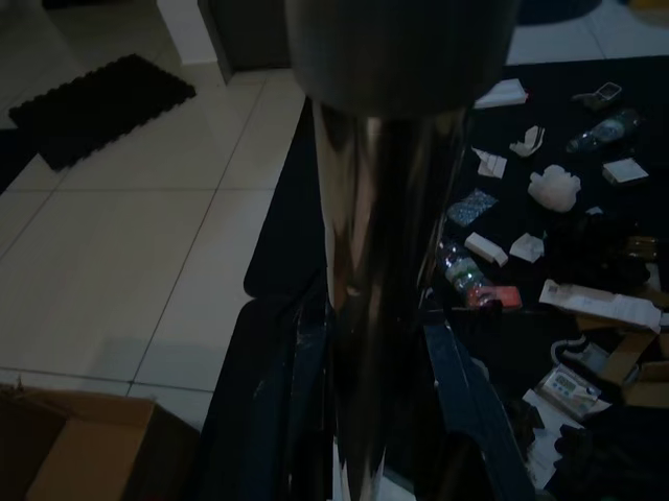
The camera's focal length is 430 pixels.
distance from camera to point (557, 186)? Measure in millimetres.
About 866mm from the camera.
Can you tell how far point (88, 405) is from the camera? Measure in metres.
Approximately 0.673m.
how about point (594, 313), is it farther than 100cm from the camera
No
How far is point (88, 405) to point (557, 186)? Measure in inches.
Looks like 37.4in.
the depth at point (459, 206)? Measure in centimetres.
Approximately 93.4cm.
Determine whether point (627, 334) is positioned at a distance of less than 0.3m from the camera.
No
